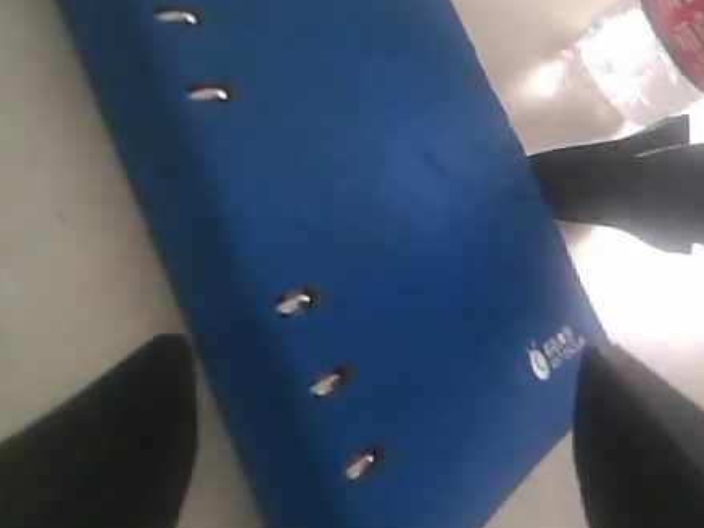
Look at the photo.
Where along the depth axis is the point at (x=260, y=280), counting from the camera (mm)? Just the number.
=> 159
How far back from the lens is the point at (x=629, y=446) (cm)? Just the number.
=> 10.0
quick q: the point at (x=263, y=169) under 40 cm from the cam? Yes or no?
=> Yes
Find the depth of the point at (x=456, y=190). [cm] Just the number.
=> 21.4
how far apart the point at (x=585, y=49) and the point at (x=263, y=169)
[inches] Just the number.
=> 9.5
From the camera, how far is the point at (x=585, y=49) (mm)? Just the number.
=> 356
